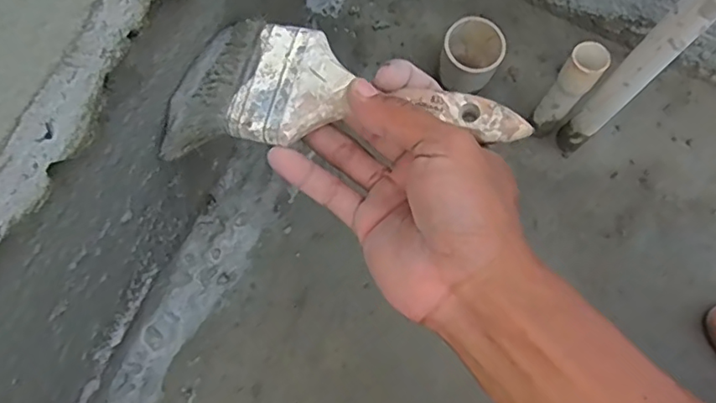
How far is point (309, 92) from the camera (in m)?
0.307
